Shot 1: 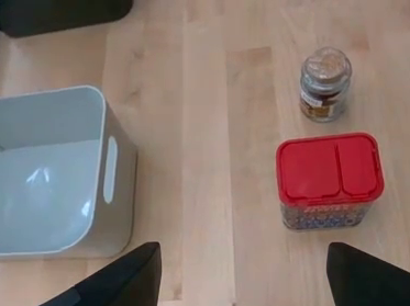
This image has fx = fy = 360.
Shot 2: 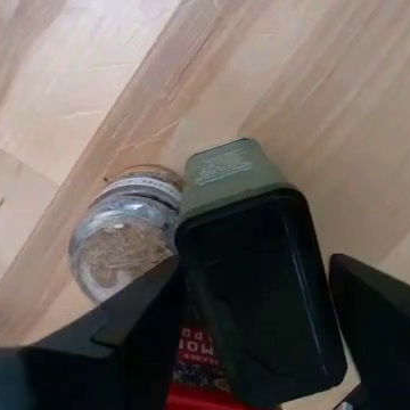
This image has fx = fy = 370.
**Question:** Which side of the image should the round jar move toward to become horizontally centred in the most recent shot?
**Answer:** right

